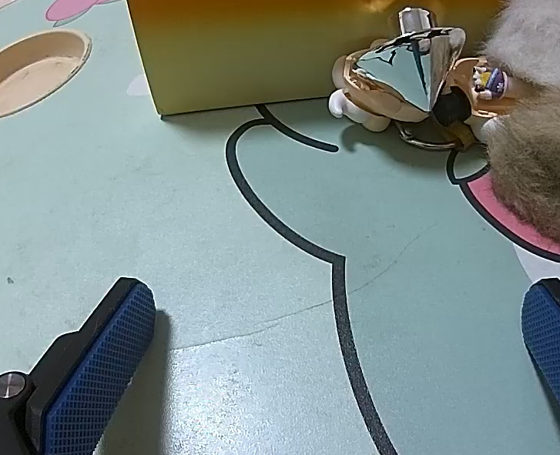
Identify whichever of point (450,339) and point (283,142) lies farther from the camera.
Answer:
Point (283,142)
Identify whichever of point (415,312) and point (360,112) lies farther from the camera.
Answer:
Point (360,112)
Identify whichever of point (355,423) and point (447,79) lies farther from the camera.
Answer:
Point (447,79)
Give me the range from the camera to point (301,312).
Answer:
4.8 inches
What's the length of the vector from point (355,423) to point (450,339)?
Answer:
1.3 inches
Any idea how far point (447,79) is from point (360,112)?
Answer:
1.2 inches
